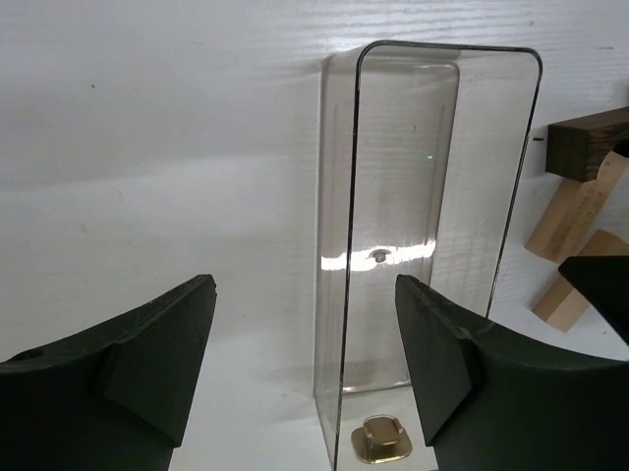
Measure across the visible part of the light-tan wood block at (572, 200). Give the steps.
True span ~ 2.8 cm
Edges: (557, 191), (596, 215)
Apparent span = sqrt((596 - 557)**2 + (215 - 191)**2) = 46 px
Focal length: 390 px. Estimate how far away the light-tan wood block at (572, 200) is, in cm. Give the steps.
Depth = focal length * true span / apparent span = 390 * 2.8 / 46 = 23.7 cm
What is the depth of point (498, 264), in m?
0.26
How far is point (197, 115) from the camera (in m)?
0.19
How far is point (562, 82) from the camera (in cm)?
21.9
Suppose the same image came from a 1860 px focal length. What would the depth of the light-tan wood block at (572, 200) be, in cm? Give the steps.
Depth = focal length * true span / apparent span = 1860 * 2.8 / 46 = 113.2 cm
